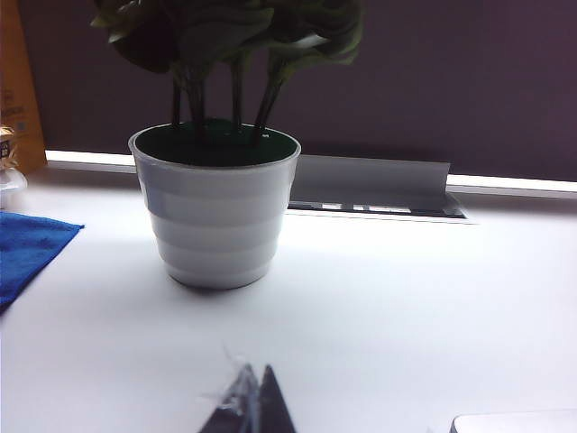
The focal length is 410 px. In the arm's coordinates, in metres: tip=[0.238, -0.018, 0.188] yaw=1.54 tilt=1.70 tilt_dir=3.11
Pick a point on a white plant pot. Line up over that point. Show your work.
White plant pot: pixel (216, 216)
Where the gripper would land: below the picture
Error right in the picture ~ -0.058 m
Error up in the picture ~ 0.251 m
Picture right, in the arm's axes = (cos(yaw), sin(yaw)) = (cos(1.54), sin(1.54)) = (0.031, 1.000)
Picture up, in the arm's axes = (-sin(yaw), cos(yaw)) = (-1.000, 0.031)
Move = error right * picture right + error up * picture up = -0.058 * (0.031, 1.000) + 0.251 * (-1.000, 0.031) = (-0.253, -0.050) m
New position = tip + move = (0.238, -0.018) + (-0.253, -0.050) = (-0.015, -0.068) m
Length of the move = sqrt((-0.253)**2 + (-0.050)**2) = 0.258 m
Lined up before the move (within 0.02 m)? 0.258 >= 0.02, so no
